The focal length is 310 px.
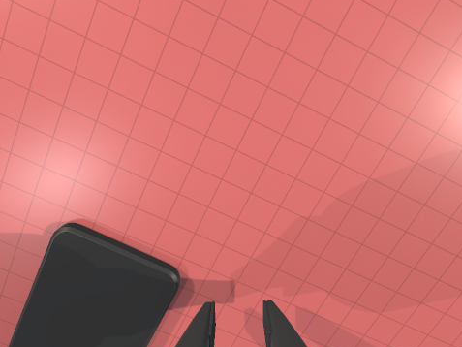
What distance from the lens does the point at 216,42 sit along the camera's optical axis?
0.141m

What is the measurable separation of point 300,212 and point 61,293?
0.135 meters

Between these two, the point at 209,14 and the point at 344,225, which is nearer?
the point at 209,14

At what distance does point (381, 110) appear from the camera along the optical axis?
14.9cm

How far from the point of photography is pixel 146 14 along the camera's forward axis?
0.138 meters

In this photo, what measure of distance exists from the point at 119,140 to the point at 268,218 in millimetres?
85

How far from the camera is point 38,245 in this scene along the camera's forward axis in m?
0.170

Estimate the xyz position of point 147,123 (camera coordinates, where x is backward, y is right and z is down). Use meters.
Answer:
(-0.152, -0.040, -0.024)

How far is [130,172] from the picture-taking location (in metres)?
0.158

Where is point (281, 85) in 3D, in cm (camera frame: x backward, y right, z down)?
(-14.6, 2.3, -4.1)

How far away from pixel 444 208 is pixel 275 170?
0.298ft

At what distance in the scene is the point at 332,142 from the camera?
0.153 metres

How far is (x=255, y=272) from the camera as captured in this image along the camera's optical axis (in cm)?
17.4

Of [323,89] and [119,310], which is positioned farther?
[119,310]

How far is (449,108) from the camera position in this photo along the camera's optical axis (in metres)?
0.148

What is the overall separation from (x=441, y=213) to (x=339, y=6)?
116 millimetres
